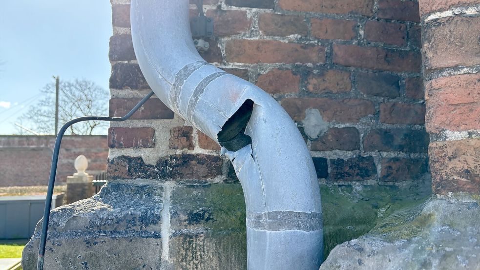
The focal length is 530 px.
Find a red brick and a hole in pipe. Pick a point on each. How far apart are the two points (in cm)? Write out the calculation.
Red brick: pixel (273, 52), depth: about 122.8 cm
Hole in pipe: pixel (237, 128), depth: about 101.7 cm
Offset in the image plane: about 19.6 cm
Depth offset = 122.8 - 101.7 = 21.1 cm
Straight-line distance = sqrt(offset in the image plane^2 + depth offset^2) = sqrt(19.6^2 + 21.1^2) = 28.8 cm
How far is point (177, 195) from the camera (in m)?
1.162
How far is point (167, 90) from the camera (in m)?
1.071
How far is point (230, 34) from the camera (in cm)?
122.6
